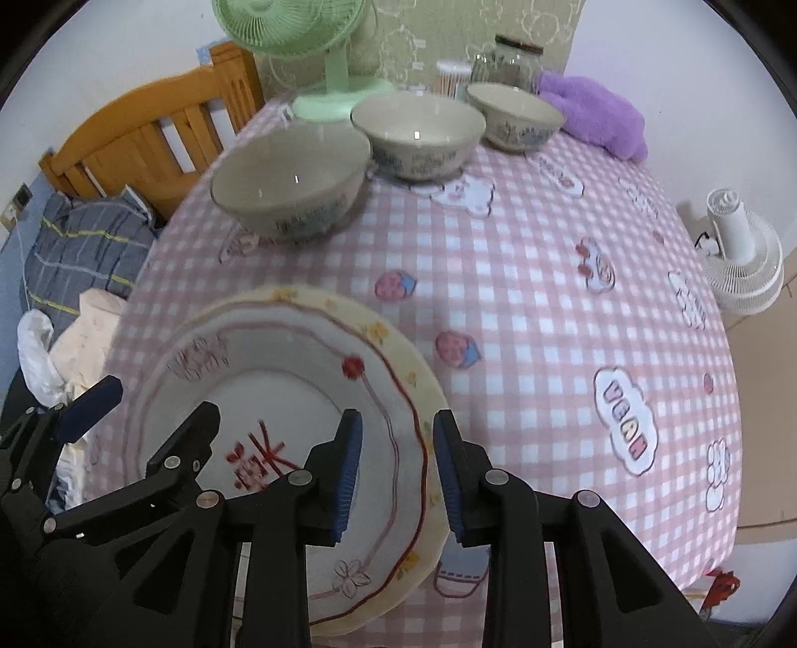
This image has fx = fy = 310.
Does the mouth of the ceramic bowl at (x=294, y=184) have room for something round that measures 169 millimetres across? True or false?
false
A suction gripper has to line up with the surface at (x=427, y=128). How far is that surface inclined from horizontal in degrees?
50
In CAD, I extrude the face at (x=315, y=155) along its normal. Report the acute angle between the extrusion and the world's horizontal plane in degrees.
38
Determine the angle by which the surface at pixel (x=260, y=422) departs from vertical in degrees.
87
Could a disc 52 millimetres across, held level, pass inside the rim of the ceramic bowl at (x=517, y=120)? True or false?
true
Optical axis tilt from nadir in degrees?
26
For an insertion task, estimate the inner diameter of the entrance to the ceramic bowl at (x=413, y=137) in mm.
116
